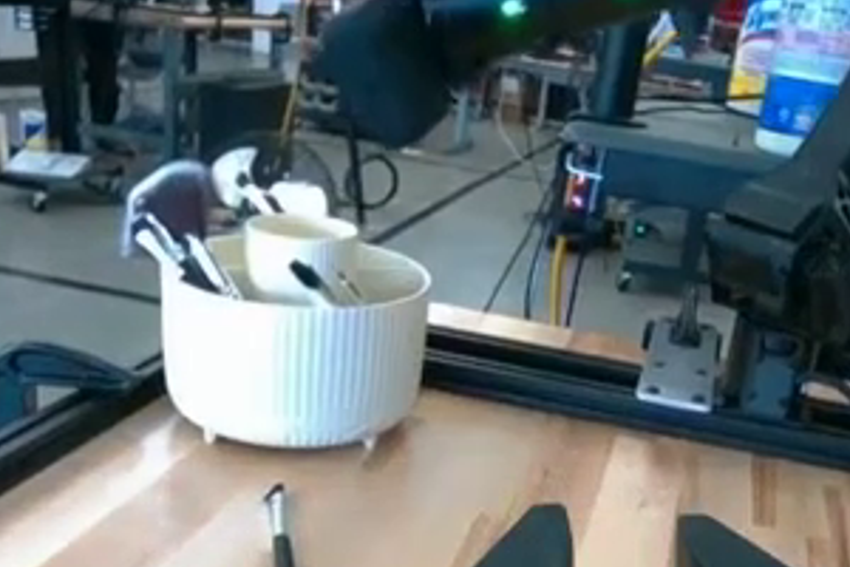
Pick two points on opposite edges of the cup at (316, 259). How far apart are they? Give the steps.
Physical size ≈ 5.8 cm
Endpoints: (245, 259), (355, 259)
Size in pixels = 355 − 245 = 110 px
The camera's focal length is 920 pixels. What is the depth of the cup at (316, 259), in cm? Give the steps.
Depth = focal length × physical size ÷ size in pixels = 920 × 5.8 ÷ 110 = 48.5 cm
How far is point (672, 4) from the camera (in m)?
0.423
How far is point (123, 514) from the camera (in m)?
0.434
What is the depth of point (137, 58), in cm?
436.1
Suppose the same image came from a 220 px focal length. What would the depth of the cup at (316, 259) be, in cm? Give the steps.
Depth = focal length × physical size ÷ size in pixels = 220 × 5.8 ÷ 110 = 11.6 cm
